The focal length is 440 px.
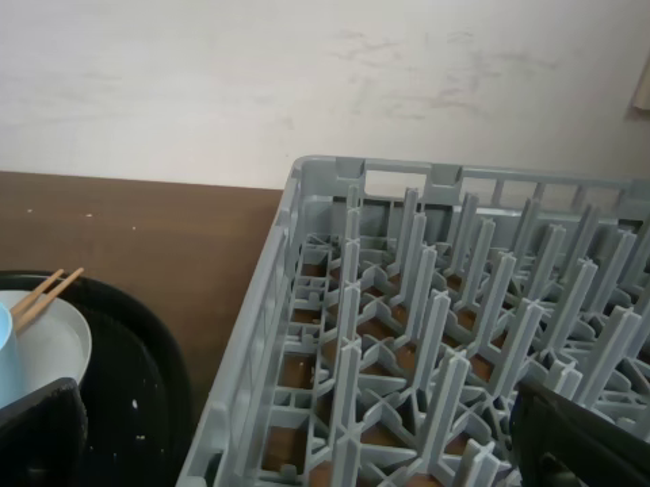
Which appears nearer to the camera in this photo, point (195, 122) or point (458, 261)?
point (458, 261)

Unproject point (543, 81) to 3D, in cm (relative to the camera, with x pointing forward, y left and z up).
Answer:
(55.0, -26.3, 19.6)

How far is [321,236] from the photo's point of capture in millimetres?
480

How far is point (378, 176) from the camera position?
0.53 meters

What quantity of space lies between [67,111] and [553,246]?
2.037 ft

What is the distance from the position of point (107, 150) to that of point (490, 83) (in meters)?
0.53

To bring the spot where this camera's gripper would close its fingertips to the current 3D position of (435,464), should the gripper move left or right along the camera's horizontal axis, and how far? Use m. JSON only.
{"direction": "right", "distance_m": 0.070}

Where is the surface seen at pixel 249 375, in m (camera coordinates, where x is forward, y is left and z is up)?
(0.217, 0.038, -0.066)

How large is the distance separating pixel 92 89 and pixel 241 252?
1.083 ft

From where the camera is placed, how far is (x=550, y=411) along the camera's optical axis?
8.5 cm

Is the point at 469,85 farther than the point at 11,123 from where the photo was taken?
No

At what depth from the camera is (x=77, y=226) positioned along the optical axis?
50.5 centimetres

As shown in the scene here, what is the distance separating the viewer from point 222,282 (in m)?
0.43

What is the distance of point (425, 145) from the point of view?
0.59m

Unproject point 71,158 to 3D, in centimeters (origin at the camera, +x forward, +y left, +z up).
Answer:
(62.4, 37.8, 12.6)

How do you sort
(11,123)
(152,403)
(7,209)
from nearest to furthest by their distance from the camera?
(152,403) → (7,209) → (11,123)

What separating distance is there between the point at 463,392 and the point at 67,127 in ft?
2.01

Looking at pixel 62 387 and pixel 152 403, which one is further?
pixel 152 403

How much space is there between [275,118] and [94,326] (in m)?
0.35

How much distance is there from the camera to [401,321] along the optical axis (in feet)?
1.23

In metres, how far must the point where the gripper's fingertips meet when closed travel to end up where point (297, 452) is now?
0.20

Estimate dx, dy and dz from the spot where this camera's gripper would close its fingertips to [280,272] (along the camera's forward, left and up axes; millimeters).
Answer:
(209, 23, 15)

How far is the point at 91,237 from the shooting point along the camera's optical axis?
1.591 ft

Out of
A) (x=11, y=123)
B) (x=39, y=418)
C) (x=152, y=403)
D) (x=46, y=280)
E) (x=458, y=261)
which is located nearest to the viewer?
(x=39, y=418)

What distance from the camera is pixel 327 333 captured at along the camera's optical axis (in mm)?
341

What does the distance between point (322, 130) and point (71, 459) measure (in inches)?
21.32

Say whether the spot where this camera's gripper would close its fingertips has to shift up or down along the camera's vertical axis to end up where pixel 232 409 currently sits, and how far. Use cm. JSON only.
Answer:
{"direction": "down", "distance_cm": 3.6}
